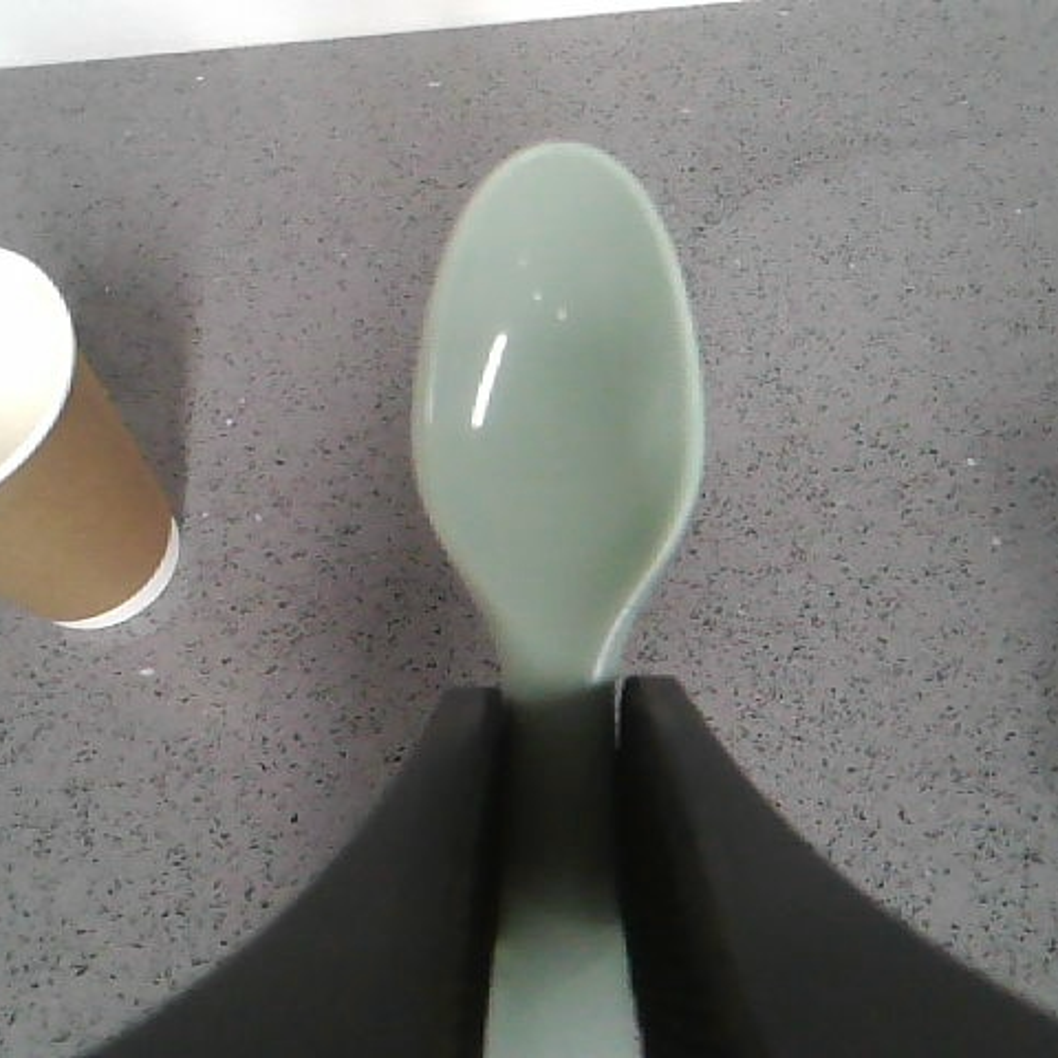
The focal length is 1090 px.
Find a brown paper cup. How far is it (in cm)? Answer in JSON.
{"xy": [14, 479], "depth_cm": 28.7}
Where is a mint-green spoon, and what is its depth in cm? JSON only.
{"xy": [558, 397], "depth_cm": 15.3}
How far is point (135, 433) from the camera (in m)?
0.437
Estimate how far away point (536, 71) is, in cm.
52.5
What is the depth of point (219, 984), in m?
0.067
